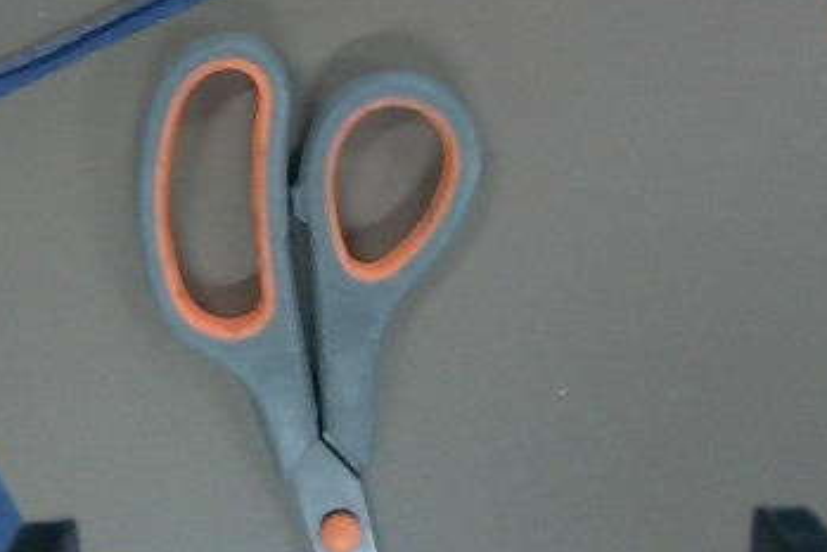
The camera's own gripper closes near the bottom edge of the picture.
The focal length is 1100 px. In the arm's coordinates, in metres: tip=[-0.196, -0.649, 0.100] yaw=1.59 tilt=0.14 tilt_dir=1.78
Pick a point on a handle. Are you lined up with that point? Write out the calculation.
Handle: at (257, 339)
Going straight down, the gripper lands at: (327, 364)
Gap right in the picture ≈ -0.016 m
Gap up in the picture ≈ 0.006 m
Picture right, in the arm's axes = (cos(yaw), sin(yaw)) = (cos(1.59), sin(1.59)) = (-0.019, 1.000)
Picture up, in the arm's axes = (-sin(yaw), cos(yaw)) = (-1.000, -0.019)
Move = gap right × picture right + gap up × picture up = -0.016 × (-0.019, 1.000) + 0.006 × (-1.000, -0.019) = (-0.006, -0.016) m
Goal = tip + move = (-0.196, -0.649) + (-0.006, -0.016) = (-0.202, -0.665) m
Length of the move = √((-0.006)² + (-0.016)²) = 0.017 m
Lined up (within 0.02 m)? 0.017 < 0.02, so yes
